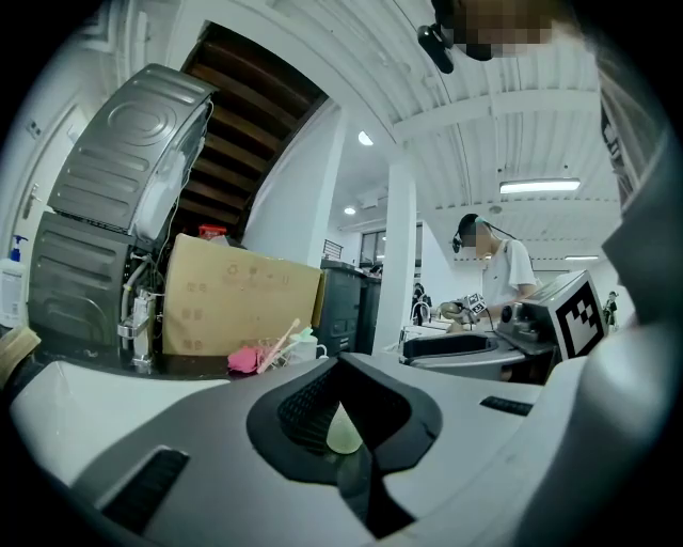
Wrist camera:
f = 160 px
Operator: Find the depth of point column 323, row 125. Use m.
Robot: About 1.14 meters
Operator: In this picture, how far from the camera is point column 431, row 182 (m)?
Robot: About 2.02 meters
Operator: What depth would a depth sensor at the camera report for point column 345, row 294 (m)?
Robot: About 1.23 meters
